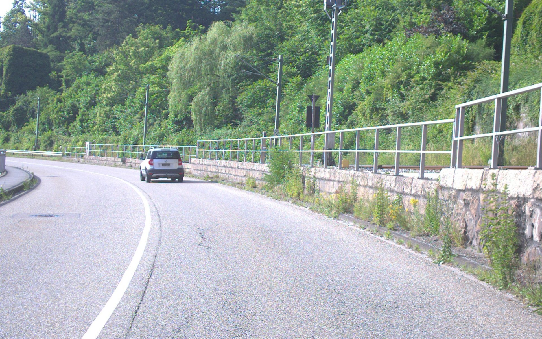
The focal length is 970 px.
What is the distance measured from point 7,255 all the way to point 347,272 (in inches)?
202

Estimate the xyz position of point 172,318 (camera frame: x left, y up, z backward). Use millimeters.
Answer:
(874, -1373, -8775)

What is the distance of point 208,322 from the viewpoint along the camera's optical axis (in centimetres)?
873

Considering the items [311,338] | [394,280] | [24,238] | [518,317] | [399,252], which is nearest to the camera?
[311,338]

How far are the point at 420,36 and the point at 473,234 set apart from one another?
4313cm

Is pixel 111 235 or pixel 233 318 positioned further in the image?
pixel 111 235

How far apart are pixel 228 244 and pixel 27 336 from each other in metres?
7.83

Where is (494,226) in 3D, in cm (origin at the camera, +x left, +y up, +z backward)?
(-277, -74, -1189)

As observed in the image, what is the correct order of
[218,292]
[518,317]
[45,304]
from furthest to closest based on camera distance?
[218,292]
[45,304]
[518,317]

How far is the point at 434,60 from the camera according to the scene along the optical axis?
49.9 meters

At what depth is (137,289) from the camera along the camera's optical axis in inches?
425

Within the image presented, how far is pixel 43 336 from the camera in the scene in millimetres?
8104

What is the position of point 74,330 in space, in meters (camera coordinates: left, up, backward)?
(1.67, -1.41, -8.33)

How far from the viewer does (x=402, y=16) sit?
235 feet

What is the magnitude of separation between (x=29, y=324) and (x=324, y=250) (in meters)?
6.97

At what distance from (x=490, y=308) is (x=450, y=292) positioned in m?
1.16

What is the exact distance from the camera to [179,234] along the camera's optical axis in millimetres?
17517

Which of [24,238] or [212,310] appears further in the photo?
[24,238]

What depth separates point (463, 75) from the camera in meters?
50.0

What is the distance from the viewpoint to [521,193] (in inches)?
479

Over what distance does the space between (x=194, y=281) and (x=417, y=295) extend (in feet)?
8.88

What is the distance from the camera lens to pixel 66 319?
8.90 meters

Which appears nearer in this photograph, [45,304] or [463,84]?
[45,304]
